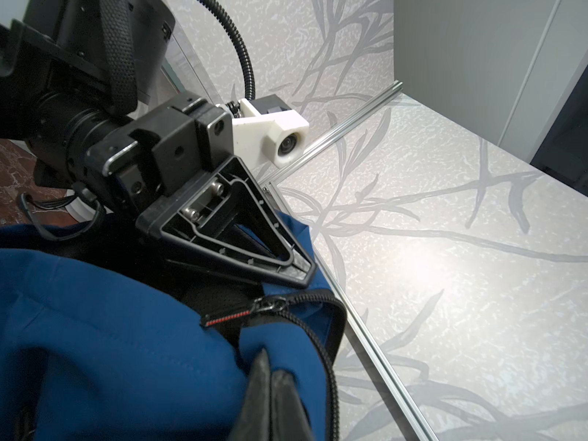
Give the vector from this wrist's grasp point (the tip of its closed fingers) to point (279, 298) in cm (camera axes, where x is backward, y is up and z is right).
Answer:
(-2.2, 1.7, 0.4)

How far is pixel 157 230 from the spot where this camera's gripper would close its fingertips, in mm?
72

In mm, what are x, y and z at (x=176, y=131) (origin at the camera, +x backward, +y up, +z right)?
(-108, 38, -54)

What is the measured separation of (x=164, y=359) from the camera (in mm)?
93

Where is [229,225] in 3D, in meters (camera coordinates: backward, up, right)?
(-0.148, -0.003, -0.040)

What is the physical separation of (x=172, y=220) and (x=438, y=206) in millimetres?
732

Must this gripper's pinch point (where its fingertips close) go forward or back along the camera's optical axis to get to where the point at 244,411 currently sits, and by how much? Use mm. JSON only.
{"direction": "back", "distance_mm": 29}

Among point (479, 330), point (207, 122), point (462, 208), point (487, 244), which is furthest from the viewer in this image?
point (462, 208)

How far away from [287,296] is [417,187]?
2.379 ft

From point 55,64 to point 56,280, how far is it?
0.432 feet

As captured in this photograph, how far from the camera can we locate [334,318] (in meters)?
0.13

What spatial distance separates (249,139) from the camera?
178 mm

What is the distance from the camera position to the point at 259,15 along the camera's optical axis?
0.58 metres

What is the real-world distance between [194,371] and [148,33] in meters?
0.18

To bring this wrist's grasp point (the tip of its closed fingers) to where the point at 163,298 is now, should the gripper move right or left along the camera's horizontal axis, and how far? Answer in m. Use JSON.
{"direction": "left", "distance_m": 0.046}

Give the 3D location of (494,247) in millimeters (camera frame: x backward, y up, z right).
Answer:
(-622, -59, 451)

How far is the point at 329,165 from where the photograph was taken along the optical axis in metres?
0.88

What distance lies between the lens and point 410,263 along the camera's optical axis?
2.166 ft

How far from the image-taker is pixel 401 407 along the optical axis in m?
0.51

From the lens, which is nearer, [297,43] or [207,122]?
[207,122]

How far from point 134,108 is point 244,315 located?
140mm

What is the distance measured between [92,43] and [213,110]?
0.282ft

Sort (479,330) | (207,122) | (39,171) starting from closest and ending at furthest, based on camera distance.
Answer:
(207,122)
(39,171)
(479,330)

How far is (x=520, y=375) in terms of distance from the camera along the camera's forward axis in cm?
51.4

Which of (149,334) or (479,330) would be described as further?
(479,330)

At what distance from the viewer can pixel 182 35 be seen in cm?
52.2

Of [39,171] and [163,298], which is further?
[39,171]
